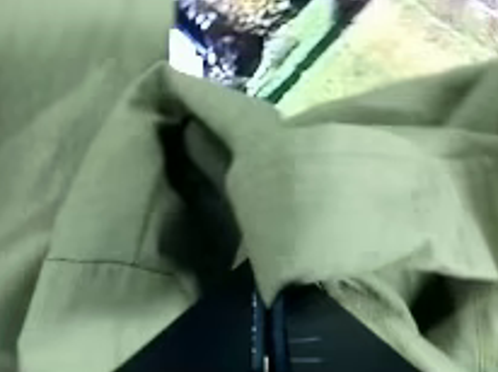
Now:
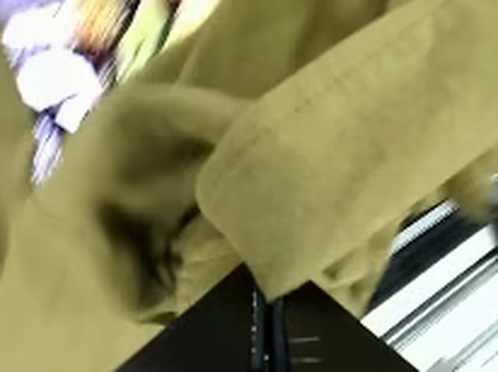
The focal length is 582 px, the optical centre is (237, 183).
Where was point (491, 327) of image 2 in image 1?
out of view
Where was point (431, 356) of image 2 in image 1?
out of view
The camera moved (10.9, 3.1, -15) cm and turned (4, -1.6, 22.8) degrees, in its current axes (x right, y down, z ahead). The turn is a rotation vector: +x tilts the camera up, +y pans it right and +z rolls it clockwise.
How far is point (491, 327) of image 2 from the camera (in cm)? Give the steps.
Match in image 1: out of view, so can't triangulate
Estimated depth ~ 55.1 cm
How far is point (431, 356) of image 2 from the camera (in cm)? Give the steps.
Match in image 1: out of view, so can't triangulate
Estimated depth ~ 51.6 cm
